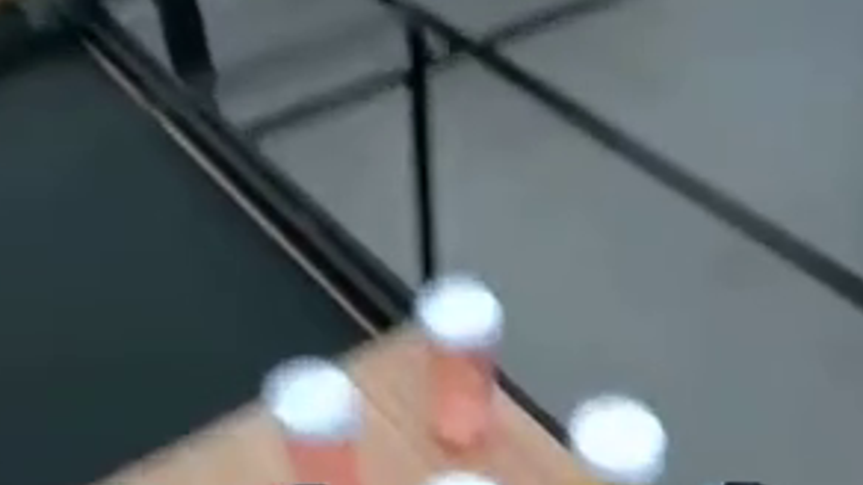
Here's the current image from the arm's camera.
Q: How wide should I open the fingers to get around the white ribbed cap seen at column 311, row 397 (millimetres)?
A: 28 millimetres
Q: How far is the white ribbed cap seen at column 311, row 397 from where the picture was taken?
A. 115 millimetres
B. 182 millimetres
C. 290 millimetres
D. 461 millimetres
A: C.
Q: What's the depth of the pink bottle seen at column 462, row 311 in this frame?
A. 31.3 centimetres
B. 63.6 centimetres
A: A.
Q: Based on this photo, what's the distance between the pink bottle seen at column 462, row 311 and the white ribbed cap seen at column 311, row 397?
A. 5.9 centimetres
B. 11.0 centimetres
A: A.
